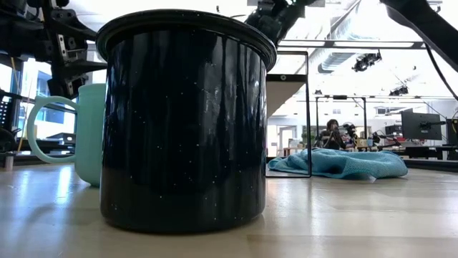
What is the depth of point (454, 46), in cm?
42.0
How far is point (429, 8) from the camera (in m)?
0.45
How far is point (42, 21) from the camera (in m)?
0.38
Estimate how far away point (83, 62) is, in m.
0.39
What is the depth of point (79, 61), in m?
0.39
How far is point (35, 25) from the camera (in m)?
0.35
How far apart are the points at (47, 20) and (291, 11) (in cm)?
55.5
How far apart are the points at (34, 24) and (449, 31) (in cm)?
70.2
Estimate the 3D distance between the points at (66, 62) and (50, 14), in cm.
8.3
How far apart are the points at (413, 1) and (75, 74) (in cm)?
63.2
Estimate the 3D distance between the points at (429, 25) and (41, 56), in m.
0.68
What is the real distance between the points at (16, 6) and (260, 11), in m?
0.51
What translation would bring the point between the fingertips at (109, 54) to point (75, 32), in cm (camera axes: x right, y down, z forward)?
-3.4, -2.2, -3.4
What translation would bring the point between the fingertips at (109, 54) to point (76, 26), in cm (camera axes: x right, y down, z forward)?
-4.6, -4.0, -1.3
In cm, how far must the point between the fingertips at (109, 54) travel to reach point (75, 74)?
6.3
